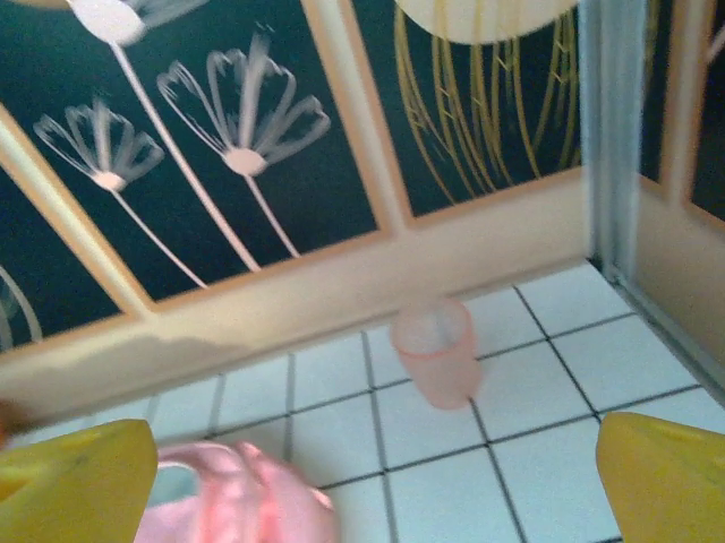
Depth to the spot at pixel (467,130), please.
Maybe 491 millimeters.

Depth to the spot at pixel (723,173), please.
Maybe 377 millimeters.

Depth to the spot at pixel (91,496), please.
Maybe 74 millimeters.

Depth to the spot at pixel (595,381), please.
Maybe 426 millimeters.

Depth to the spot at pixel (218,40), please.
Maybe 421 millimeters.

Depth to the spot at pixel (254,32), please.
Maybe 421 millimeters.

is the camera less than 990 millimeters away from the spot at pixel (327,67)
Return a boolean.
true

